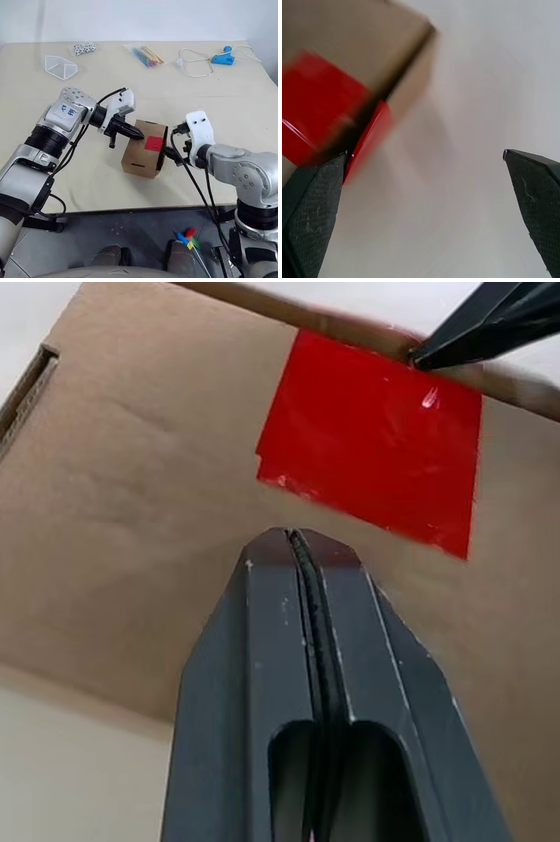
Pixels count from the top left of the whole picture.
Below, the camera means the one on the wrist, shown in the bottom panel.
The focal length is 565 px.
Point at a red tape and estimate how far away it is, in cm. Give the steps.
Pixel: (378, 436)
Endpoints: (273, 404), (475, 476)
Apparent size = √((475 - 273)² + (476 - 404)²) = 214 px
Real size ≈ 4.4 cm
Depth = focal length · real size / apparent size = 565 · 4.4 / 214 = 11.6 cm
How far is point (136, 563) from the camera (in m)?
0.097
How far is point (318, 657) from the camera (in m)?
0.064
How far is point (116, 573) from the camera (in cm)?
9.6
